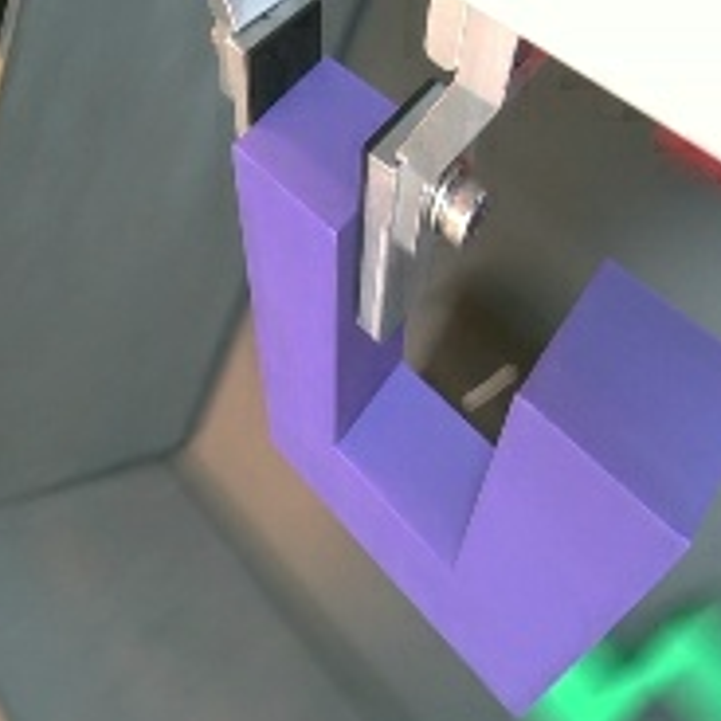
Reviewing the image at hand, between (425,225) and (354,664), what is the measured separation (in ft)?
1.324

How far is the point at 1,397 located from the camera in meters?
0.469

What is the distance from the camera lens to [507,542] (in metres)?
0.133

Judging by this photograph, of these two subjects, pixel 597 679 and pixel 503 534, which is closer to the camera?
pixel 503 534

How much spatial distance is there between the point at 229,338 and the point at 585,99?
11.54 inches

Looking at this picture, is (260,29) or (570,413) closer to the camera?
(570,413)

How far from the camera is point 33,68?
0.400 metres

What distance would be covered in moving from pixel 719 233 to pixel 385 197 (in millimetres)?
317

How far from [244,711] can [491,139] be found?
1.157 ft

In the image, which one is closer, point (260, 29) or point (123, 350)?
point (260, 29)

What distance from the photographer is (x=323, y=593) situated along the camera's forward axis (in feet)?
1.571

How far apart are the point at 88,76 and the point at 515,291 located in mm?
313

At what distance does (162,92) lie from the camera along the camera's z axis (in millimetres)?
426

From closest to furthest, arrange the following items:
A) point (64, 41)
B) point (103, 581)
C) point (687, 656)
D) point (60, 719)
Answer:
point (687, 656) < point (64, 41) < point (60, 719) < point (103, 581)

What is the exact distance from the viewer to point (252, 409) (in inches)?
19.65

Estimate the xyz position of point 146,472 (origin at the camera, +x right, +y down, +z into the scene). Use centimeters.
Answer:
(-18.8, 7.4, 52.3)

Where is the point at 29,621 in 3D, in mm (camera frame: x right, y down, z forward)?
(-265, 157, 461)

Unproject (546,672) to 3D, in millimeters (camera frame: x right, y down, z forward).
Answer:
(44, 56, 149)

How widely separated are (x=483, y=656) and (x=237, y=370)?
1.204 ft

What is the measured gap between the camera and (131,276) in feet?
1.522

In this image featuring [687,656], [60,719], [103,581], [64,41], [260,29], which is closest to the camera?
[260,29]

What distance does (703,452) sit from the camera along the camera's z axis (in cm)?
10.6

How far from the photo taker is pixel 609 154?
384 millimetres
